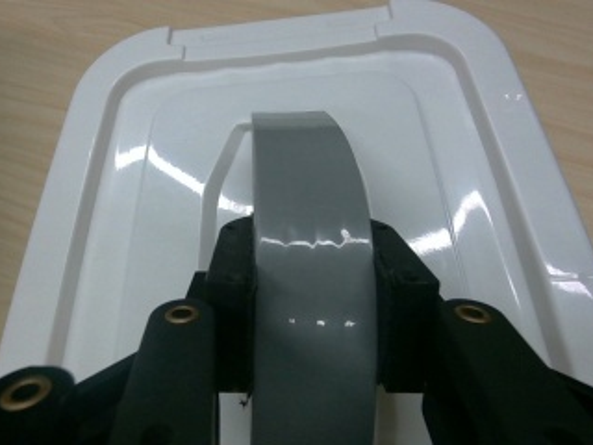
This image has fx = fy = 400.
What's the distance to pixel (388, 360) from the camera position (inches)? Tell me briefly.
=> The camera sees pixel (388, 360) at a depth of 3.0 inches.
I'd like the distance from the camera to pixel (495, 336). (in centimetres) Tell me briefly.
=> The camera sees pixel (495, 336) at a depth of 6.6 centimetres.
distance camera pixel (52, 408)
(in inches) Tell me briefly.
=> Pixel (52, 408) appears at a camera distance of 2.1 inches.
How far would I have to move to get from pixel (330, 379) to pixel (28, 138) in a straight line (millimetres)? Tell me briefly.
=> The estimated distance from pixel (28, 138) to pixel (330, 379) is 213 millimetres.
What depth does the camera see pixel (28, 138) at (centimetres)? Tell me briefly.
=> The range from the camera to pixel (28, 138) is 20.5 centimetres.
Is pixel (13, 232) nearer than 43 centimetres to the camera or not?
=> yes
